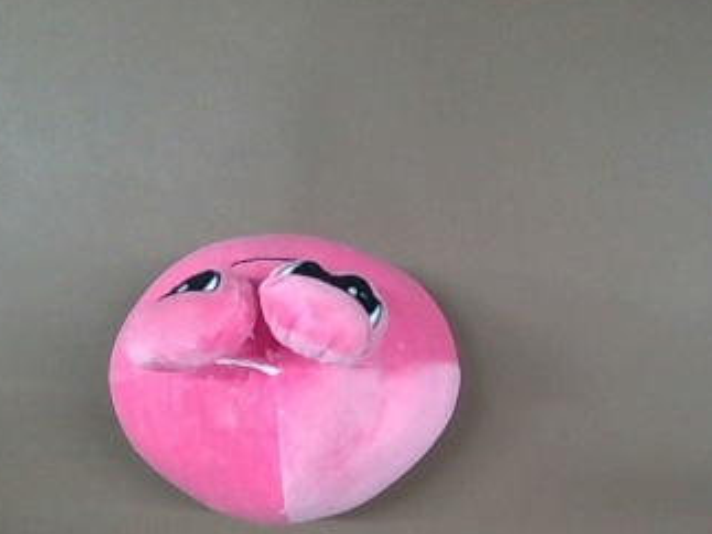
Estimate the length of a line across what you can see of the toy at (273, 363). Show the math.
Actual size ~ 16.3 cm
Edges: (175, 264), (391, 481)
Size in pixels = sqrt((391 - 175)**2 + (481 - 264)**2) = 306 px
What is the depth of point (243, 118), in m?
0.52
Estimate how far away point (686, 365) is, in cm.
53.1
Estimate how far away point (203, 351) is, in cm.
35.8
